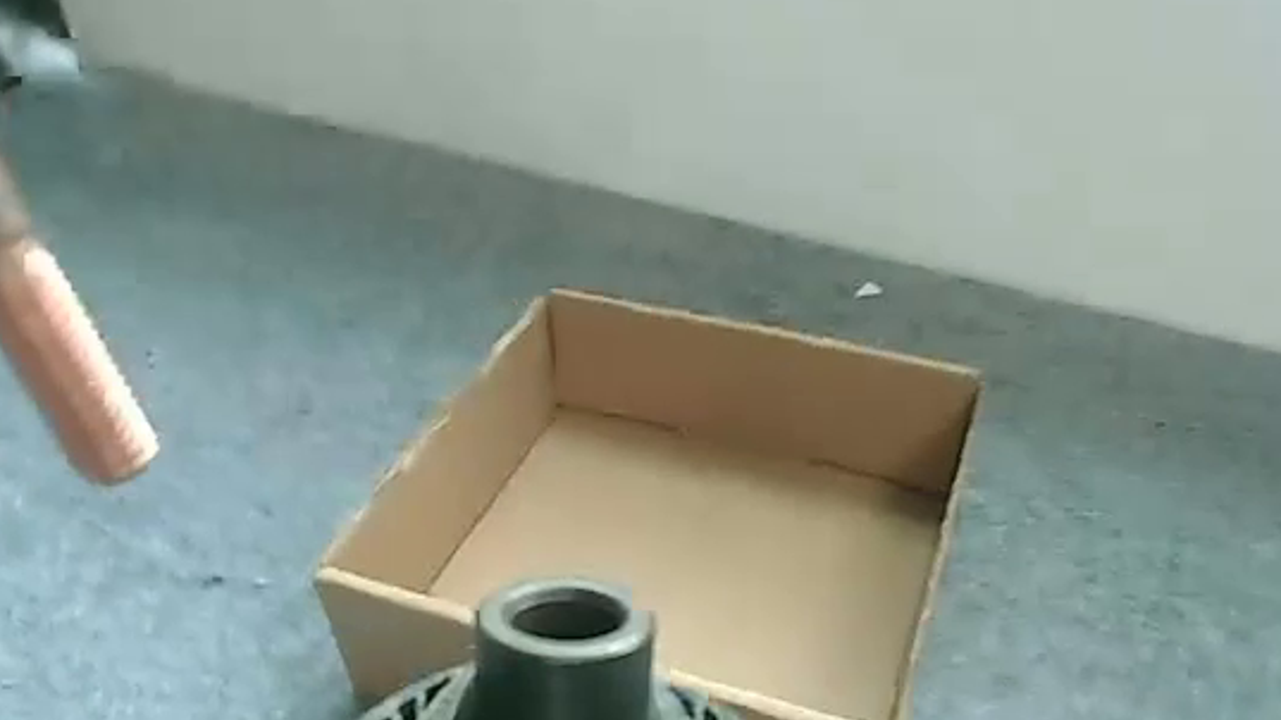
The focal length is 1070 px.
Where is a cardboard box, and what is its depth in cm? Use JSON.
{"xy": [750, 473], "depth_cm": 38.4}
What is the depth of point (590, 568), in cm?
35.3
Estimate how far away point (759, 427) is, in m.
0.384
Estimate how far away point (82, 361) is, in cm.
12.2
